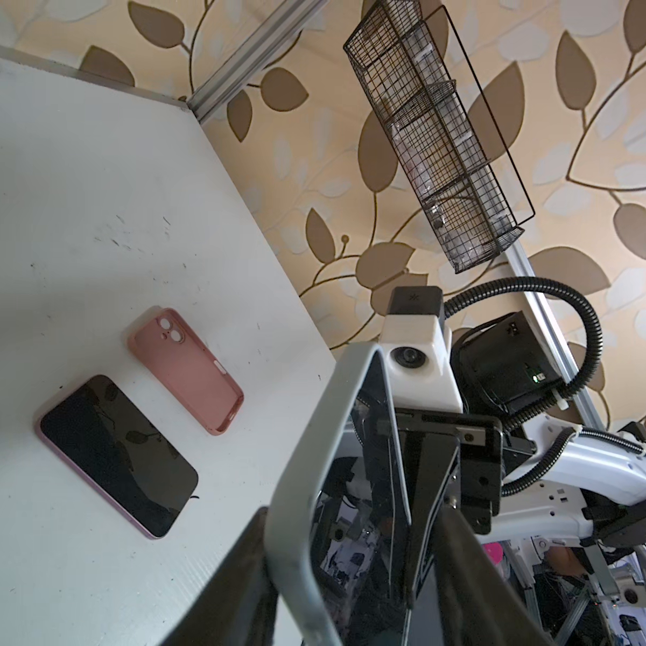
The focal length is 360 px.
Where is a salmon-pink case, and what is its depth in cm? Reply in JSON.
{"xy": [164, 344], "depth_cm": 42.7}
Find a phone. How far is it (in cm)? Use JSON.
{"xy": [96, 427], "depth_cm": 32.9}
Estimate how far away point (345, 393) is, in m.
0.089
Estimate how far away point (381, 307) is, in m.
0.788
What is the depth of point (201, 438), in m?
0.421
